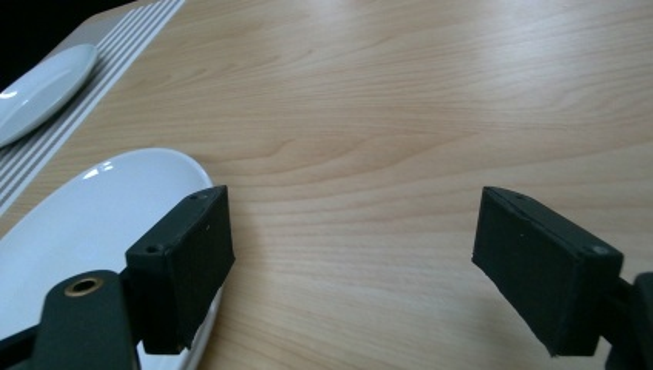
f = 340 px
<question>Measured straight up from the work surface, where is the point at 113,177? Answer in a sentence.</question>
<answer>Its height is 0.8 in.</answer>
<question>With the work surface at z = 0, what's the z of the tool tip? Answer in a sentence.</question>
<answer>I'd estimate 1.9 in.</answer>
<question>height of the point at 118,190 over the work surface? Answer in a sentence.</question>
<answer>It's 0.6 in up.</answer>
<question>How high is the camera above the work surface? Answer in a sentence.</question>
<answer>The camera is at 5.6 in.</answer>
